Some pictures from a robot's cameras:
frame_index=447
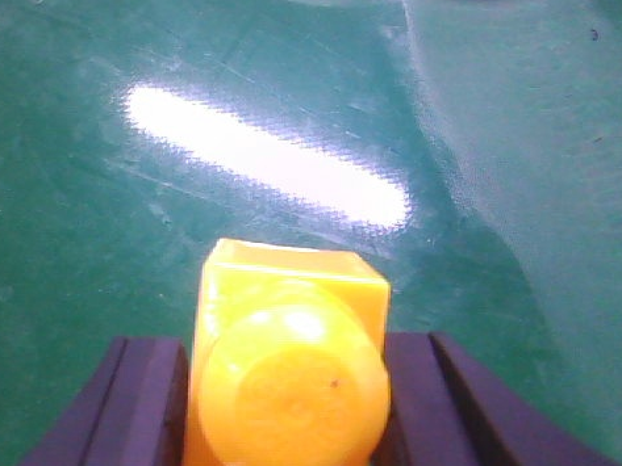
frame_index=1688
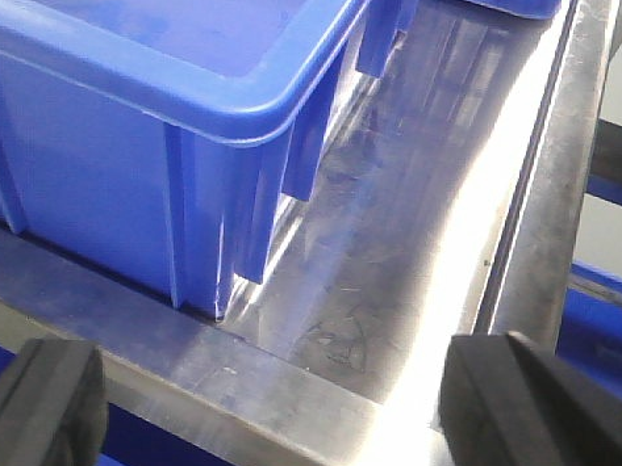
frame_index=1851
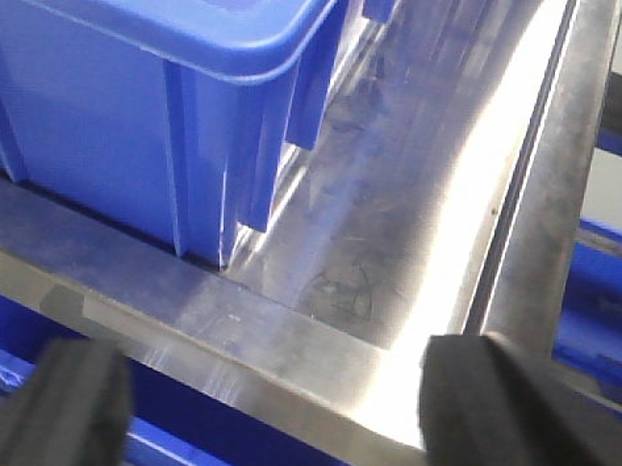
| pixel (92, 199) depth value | 32.3 centimetres |
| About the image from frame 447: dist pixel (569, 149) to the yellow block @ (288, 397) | 42.1 centimetres |
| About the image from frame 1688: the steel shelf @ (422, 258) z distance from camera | 39.3 centimetres |
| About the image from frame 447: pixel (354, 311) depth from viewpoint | 10.7 centimetres |
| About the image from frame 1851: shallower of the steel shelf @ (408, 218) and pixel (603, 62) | the steel shelf @ (408, 218) |
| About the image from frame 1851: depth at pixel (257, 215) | 32.9 centimetres |
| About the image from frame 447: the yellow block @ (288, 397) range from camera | 9.0 centimetres |
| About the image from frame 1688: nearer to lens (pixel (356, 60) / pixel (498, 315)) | pixel (498, 315) |
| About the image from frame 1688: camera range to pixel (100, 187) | 28.6 centimetres |
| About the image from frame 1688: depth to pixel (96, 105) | 24.7 centimetres |
